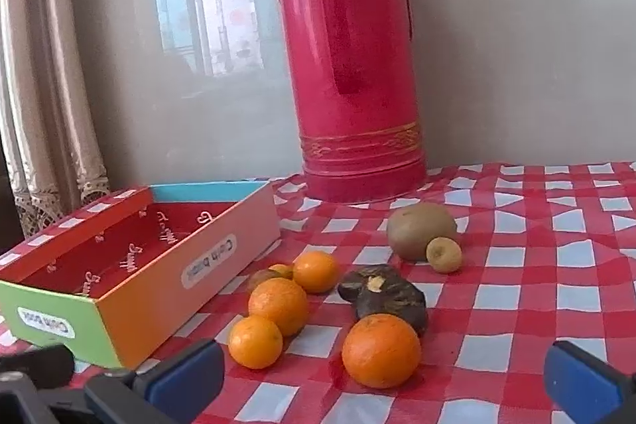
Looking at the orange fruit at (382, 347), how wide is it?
4.0 cm
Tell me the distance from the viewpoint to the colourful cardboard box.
26.8 cm
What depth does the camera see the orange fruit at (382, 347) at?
25.1 cm
